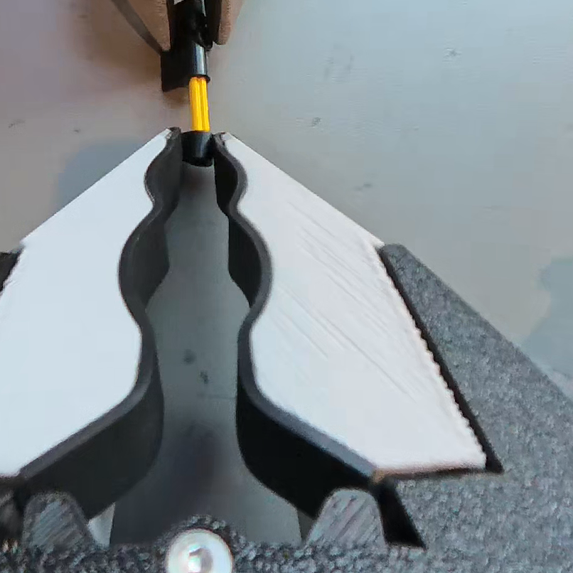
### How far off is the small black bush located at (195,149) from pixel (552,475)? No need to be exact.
~105 mm.

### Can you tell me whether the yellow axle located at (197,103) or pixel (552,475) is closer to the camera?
Pixel (552,475).

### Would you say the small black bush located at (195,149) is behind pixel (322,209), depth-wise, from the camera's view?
Yep.

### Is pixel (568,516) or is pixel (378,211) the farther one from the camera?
Pixel (378,211).

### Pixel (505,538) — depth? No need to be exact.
~66 mm.

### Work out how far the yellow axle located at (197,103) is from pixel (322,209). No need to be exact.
~59 mm.

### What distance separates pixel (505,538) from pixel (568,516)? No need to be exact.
~8 mm.

